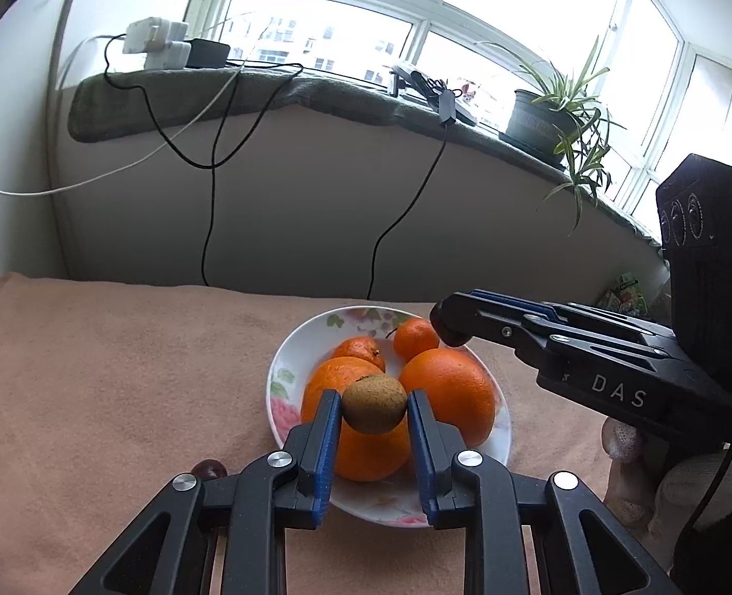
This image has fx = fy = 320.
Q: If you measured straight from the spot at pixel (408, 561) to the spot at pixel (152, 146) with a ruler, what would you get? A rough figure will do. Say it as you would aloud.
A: forty-six centimetres
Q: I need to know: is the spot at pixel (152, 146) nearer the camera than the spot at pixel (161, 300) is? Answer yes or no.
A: no
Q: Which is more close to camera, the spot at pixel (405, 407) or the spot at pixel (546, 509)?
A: the spot at pixel (546, 509)
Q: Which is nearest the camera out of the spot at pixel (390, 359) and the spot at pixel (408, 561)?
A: the spot at pixel (408, 561)
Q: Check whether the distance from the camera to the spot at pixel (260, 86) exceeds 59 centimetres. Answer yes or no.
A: no
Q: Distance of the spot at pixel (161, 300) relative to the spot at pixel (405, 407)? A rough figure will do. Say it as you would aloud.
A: twenty-four centimetres
